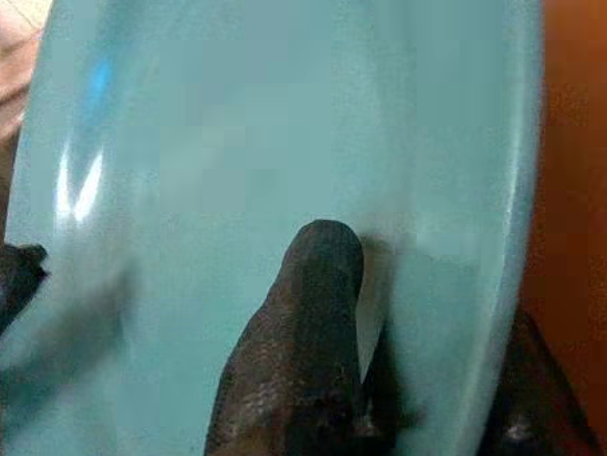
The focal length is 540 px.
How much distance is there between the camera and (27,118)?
0.218m

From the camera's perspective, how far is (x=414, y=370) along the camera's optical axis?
6.6cm

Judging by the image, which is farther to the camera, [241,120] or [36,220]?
[36,220]

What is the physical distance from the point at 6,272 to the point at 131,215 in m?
0.045

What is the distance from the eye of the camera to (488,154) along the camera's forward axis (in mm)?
59

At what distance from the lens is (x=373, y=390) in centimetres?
7.2

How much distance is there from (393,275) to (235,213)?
74 mm

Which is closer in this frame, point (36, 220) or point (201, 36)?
point (201, 36)

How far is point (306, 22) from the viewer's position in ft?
0.410

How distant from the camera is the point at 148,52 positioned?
19.2 cm

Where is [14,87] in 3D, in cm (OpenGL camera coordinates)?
(-29.9, 14.5, -56.2)

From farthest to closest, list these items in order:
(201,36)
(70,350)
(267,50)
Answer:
(70,350) > (201,36) > (267,50)

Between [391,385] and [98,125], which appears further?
[98,125]

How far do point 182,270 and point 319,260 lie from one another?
0.300 feet

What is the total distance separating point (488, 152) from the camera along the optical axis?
0.059 meters

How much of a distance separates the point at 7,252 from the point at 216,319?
7.3 cm

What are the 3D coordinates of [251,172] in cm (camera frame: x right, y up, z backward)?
(-1.4, 1.5, -14.1)

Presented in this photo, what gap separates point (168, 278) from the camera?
0.564 ft

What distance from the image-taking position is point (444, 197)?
6.6 centimetres

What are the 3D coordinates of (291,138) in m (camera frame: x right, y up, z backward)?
(-0.003, 0.021, -0.128)

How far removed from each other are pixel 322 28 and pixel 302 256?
6.2cm

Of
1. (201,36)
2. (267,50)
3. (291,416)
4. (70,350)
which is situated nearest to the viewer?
(291,416)
